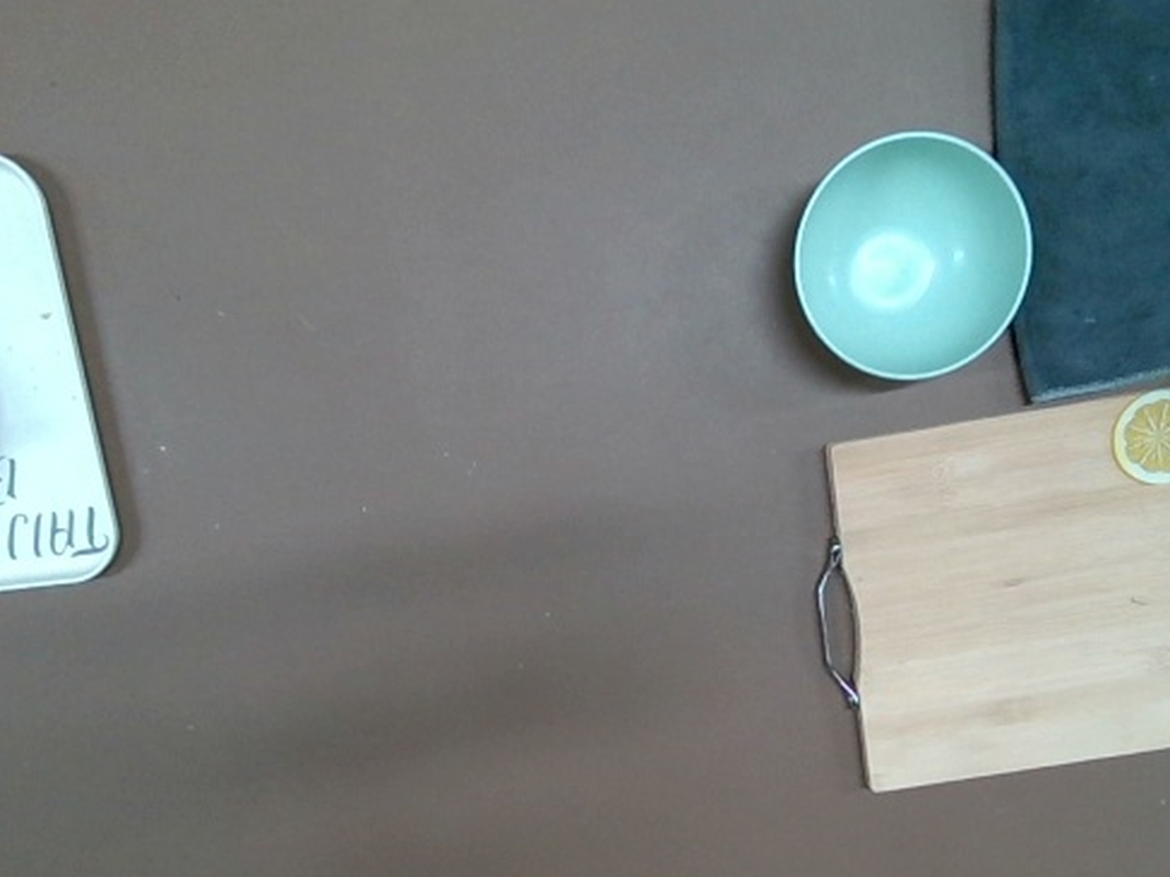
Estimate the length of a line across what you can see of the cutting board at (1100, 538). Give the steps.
Real span ≈ 23.6 cm
Endpoints: (1080, 403), (1132, 753)
Apparent span = √((1132 - 1080)² + (753 - 403)²) = 354 px
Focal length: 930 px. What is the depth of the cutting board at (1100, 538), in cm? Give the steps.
Distance from the camera = focal length × real span / apparent span = 930 × 23.6 / 354 = 62.0 cm
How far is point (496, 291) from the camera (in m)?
0.574
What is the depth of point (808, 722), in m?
0.625
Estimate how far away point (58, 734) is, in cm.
63.4
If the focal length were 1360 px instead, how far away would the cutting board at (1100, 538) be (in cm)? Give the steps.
Distance from the camera = focal length × real span / apparent span = 1360 × 23.6 / 354 = 90.7 cm
